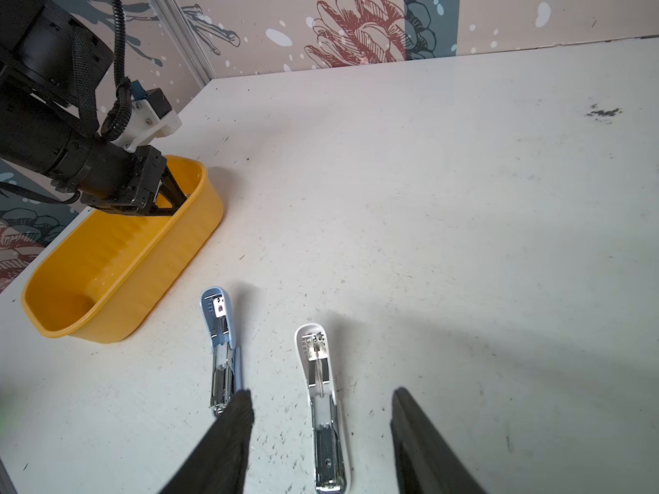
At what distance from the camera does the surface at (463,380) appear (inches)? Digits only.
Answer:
8.4
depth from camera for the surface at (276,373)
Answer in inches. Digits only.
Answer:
10.0
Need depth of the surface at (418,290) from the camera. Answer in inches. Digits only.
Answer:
10.2
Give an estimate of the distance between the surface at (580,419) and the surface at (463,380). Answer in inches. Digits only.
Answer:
2.7
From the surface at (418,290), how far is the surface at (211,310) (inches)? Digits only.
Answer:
8.0
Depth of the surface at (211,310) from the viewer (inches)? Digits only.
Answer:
10.8
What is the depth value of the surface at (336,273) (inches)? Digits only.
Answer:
11.6
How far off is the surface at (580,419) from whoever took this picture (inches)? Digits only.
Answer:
7.3
